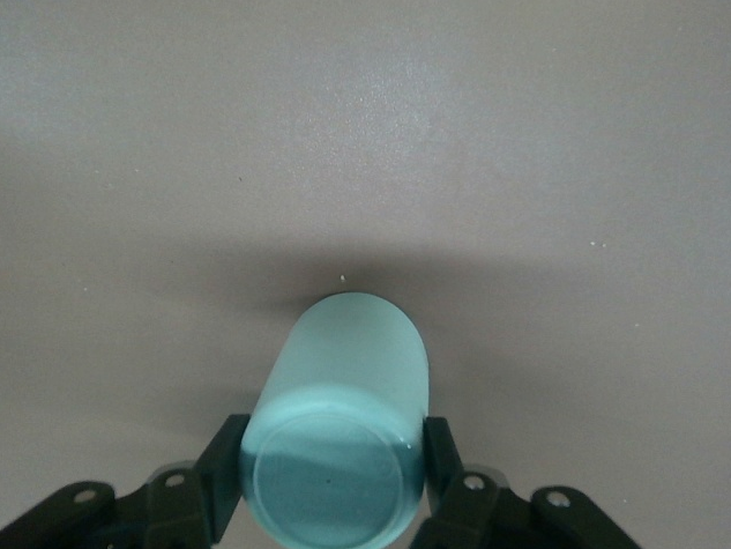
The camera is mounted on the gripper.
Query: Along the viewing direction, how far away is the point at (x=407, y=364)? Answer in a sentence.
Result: From the viewpoint of this photo, the point at (x=407, y=364) is 16.1 cm away.
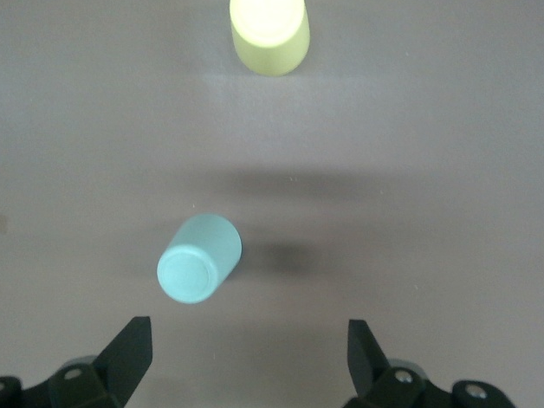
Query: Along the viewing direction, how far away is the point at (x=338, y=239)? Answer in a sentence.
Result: From the viewpoint of this photo, the point at (x=338, y=239) is 36.6 cm away.
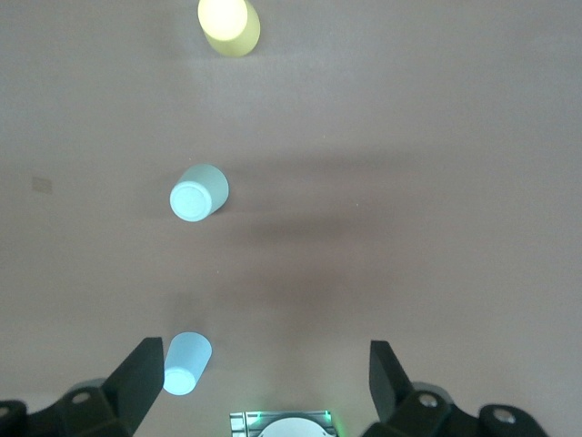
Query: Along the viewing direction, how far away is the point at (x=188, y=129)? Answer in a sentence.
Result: From the viewpoint of this photo, the point at (x=188, y=129) is 51.6 cm away.
